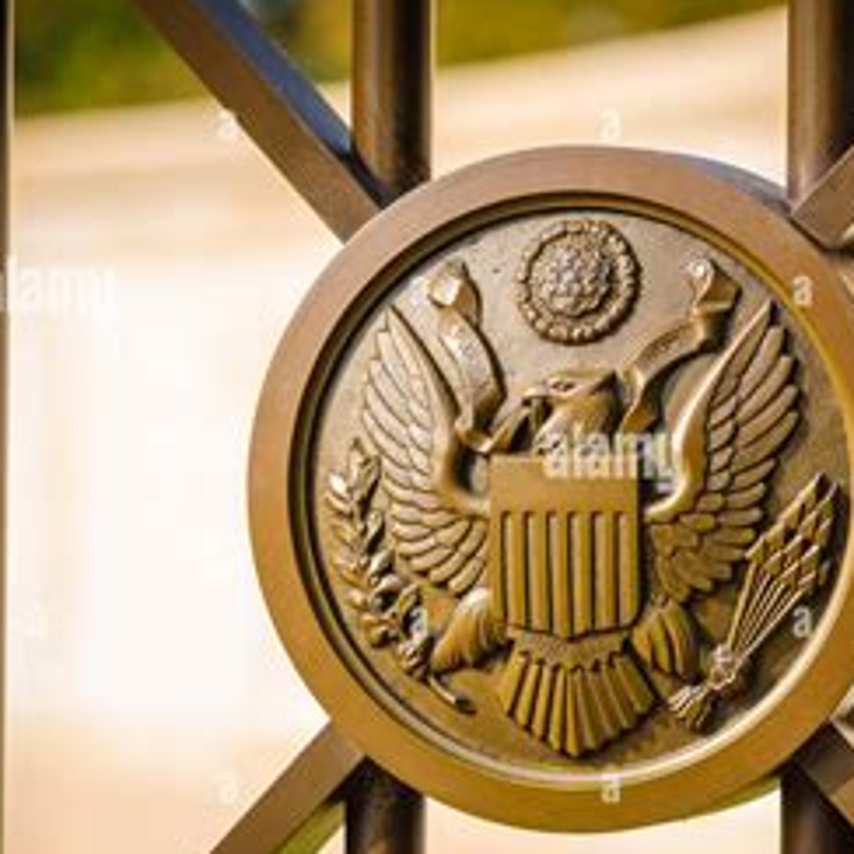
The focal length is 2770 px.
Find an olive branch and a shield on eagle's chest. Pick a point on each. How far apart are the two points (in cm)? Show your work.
Olive branch: pixel (376, 568), depth ≈ 72.6 cm
Shield on eagle's chest: pixel (561, 547), depth ≈ 71.1 cm
Offset in the image plane ≈ 4.9 cm
Depth offset = 72.6 − 71.1 = 1.5 cm
Distance = √(offset in the image plane² + depth offset²) = √(4.9² + 1.5²) = 5.1 cm
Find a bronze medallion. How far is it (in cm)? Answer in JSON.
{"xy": [596, 488], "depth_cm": 70.8}
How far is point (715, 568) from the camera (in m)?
0.704
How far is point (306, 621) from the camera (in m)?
0.728
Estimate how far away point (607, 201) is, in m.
0.707
